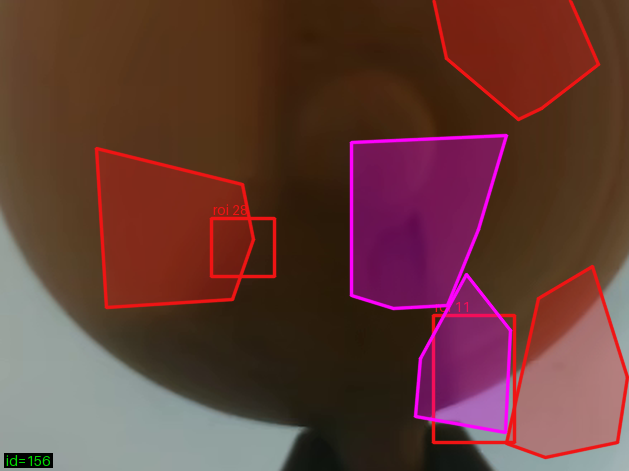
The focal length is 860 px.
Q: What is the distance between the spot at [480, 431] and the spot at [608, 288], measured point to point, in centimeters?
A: Around 6.6 centimeters, point to point.
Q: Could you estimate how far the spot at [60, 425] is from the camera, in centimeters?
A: The camera is 26.2 centimeters from the spot at [60, 425].
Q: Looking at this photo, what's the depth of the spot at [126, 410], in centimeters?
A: That's 26.6 centimeters.
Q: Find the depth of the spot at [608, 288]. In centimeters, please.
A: It's roughly 29.1 centimeters from the lens.
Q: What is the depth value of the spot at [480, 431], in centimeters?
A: Depth: 29.9 centimeters.
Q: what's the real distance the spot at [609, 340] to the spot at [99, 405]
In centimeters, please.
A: Close to 17.2 centimeters.
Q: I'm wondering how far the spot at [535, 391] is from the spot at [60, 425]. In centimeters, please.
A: My estimate is 15.7 centimeters.
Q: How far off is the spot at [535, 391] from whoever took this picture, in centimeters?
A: 29.9 centimeters from the camera.
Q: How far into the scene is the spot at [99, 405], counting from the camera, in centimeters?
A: Looks like 26.3 centimeters.
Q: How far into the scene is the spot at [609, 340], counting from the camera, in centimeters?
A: 29.9 centimeters.
